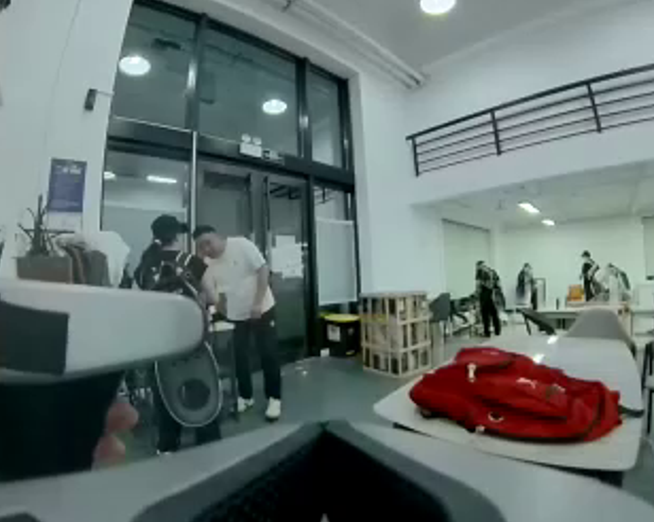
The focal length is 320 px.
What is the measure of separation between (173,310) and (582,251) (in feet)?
23.377

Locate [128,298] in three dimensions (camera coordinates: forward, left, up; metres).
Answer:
(0.105, 0.072, -0.013)

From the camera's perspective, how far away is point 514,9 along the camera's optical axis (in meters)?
3.728

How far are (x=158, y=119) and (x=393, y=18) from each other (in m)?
3.770

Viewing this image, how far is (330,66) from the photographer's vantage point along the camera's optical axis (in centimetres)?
465.2

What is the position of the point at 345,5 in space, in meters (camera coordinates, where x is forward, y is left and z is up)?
(3.978, -0.272, 3.740)

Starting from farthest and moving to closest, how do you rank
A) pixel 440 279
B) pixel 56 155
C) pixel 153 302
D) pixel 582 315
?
pixel 440 279, pixel 56 155, pixel 582 315, pixel 153 302

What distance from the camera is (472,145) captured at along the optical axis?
4.796 meters

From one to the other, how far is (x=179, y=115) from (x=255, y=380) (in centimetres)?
305.4

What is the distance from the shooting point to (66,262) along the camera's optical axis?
1915mm

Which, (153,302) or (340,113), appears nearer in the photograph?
(153,302)

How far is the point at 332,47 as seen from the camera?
443.5cm

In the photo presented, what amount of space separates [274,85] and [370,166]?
1.848m

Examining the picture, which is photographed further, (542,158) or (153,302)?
(542,158)

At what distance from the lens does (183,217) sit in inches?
127.45

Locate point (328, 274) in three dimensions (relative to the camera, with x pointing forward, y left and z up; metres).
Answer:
(4.500, -0.017, -0.195)

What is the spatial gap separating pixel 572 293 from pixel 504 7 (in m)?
5.156

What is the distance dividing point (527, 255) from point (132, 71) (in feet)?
23.939

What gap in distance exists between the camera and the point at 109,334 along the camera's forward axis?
96 millimetres

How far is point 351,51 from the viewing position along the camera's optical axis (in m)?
4.679

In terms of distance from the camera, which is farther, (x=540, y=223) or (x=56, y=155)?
(x=540, y=223)

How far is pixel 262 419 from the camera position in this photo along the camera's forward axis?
228.7 cm

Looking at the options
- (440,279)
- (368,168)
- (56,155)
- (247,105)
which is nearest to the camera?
(56,155)
